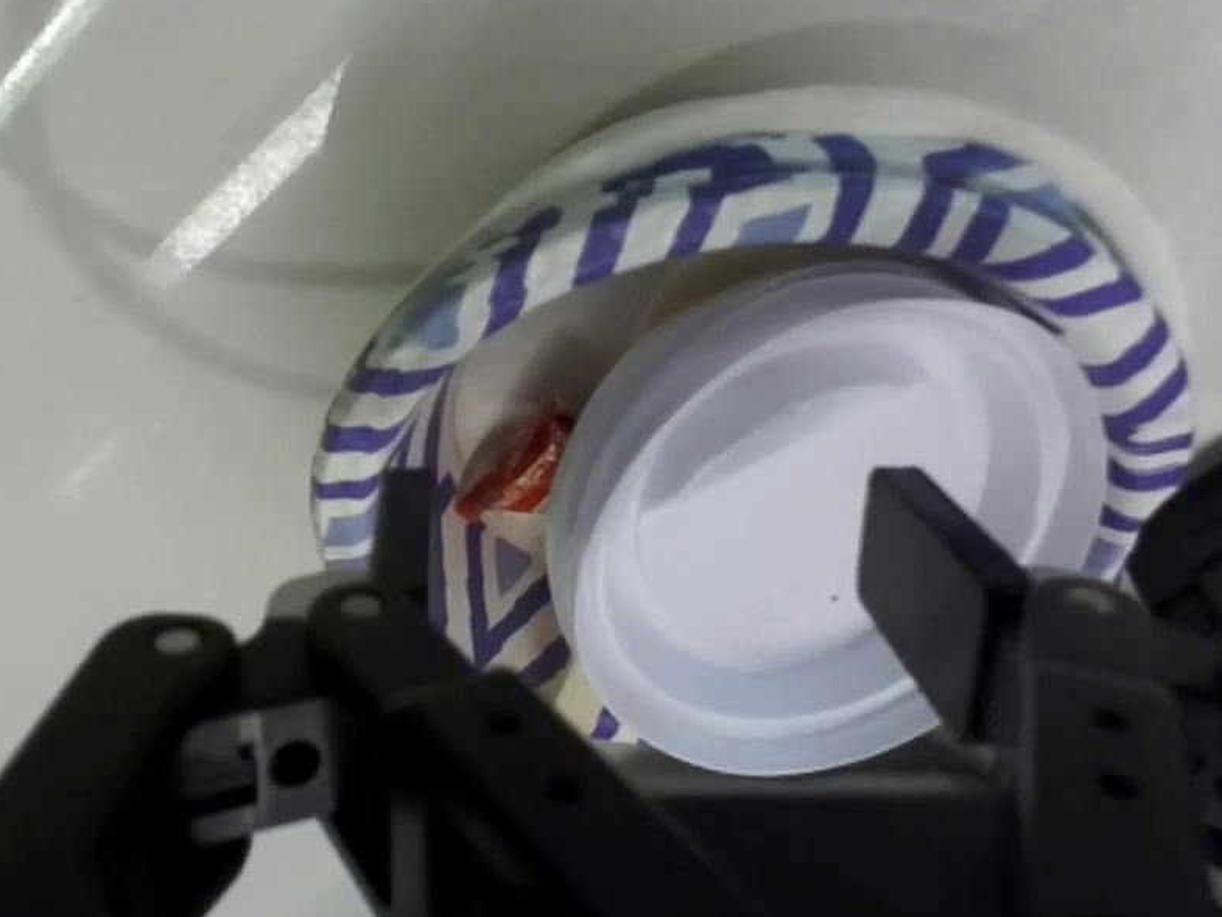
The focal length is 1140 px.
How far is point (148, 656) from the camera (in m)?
0.111
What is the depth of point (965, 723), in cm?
13.6
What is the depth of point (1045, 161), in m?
0.226
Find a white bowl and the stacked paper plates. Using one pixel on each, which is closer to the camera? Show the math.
White bowl: pixel (768, 503), depth ≈ 20.2 cm
Stacked paper plates: pixel (735, 198), depth ≈ 15.4 cm
Compare the depths: 15.4 < 20.2
Closer: stacked paper plates
